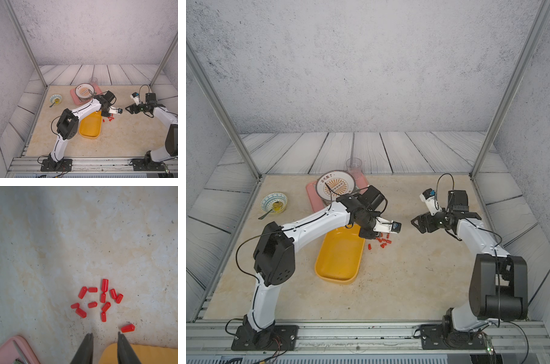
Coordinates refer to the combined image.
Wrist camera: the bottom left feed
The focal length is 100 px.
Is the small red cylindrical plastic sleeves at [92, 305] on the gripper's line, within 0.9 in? No
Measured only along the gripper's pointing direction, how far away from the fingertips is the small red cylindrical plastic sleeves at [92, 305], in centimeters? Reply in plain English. In the gripper's forward direction, the gap from the tips to the small red cylindrical plastic sleeves at [92, 305] measures 8.6 cm.
